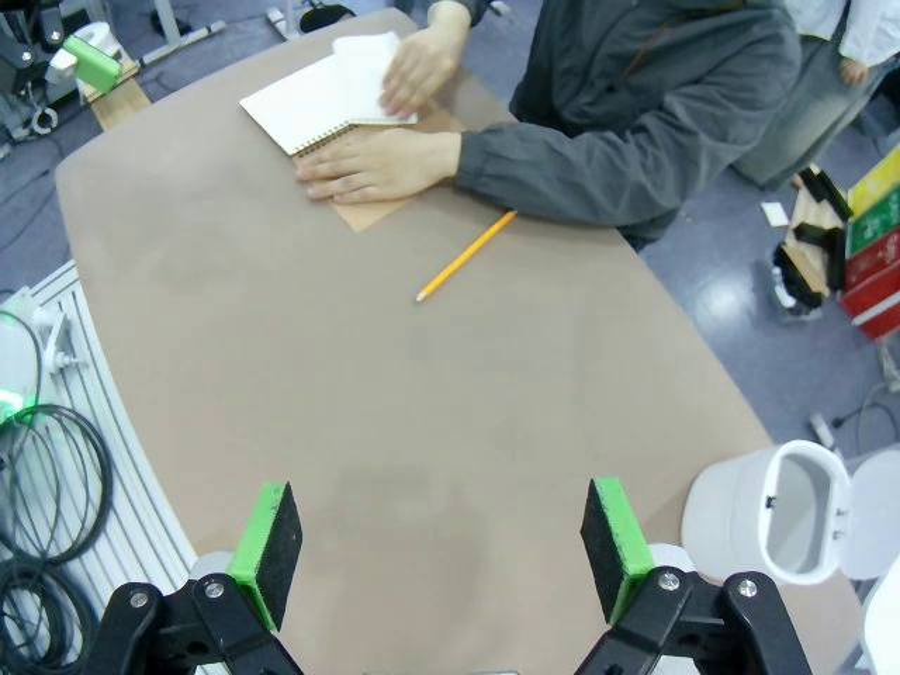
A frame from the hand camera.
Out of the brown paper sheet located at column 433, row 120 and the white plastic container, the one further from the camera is the brown paper sheet.
